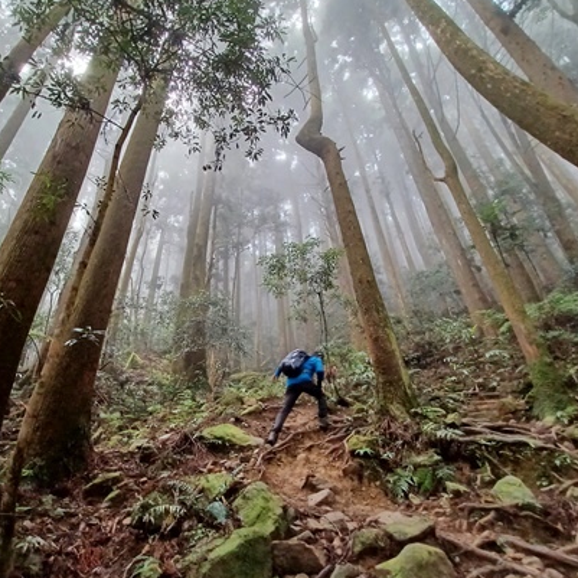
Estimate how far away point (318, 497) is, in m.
4.586
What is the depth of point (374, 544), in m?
3.451
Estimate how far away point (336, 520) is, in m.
4.004
